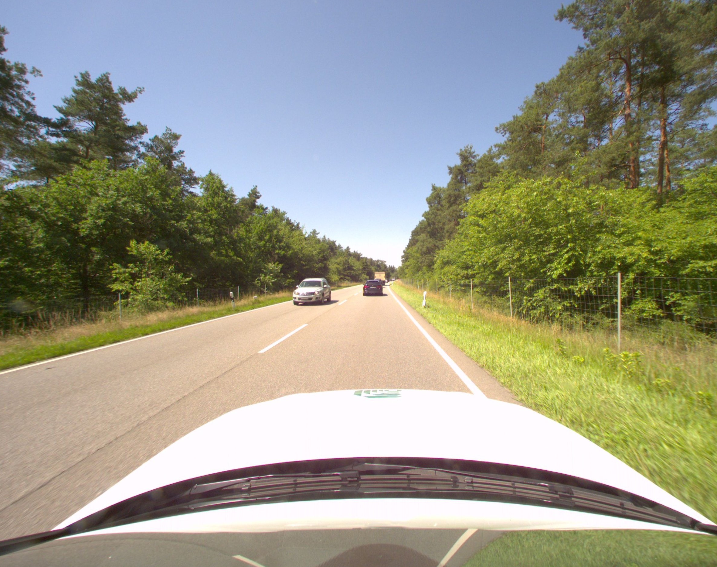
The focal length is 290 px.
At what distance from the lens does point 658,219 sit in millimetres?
9631

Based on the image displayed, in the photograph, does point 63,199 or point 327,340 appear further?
point 63,199

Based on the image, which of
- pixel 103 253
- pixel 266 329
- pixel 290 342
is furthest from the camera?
pixel 103 253

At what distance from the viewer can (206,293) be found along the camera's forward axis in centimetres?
2650

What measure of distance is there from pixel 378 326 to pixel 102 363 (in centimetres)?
663

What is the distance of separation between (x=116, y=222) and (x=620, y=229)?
24.7 m

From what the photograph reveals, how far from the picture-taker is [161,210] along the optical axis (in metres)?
20.3

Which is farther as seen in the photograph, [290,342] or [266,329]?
[266,329]

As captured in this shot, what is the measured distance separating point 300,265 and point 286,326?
31773mm

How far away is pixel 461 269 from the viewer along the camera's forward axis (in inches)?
1057

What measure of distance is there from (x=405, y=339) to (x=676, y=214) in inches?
504

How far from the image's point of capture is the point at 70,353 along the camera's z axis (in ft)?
22.4

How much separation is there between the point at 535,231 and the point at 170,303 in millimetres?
18623

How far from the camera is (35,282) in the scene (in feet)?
51.5

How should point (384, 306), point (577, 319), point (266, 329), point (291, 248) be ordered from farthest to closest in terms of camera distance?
point (291, 248) > point (384, 306) > point (577, 319) > point (266, 329)

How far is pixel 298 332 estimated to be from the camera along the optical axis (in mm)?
8671

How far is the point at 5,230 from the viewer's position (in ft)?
49.5

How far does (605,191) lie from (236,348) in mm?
13922

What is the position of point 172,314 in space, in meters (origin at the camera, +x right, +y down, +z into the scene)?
(-8.04, 1.34, 13.32)

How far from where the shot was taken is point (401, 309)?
14592 mm

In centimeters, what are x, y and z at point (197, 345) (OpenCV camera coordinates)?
(-383, 146, 732)

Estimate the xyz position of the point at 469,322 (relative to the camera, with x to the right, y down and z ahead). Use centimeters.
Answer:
(358, 124, 928)
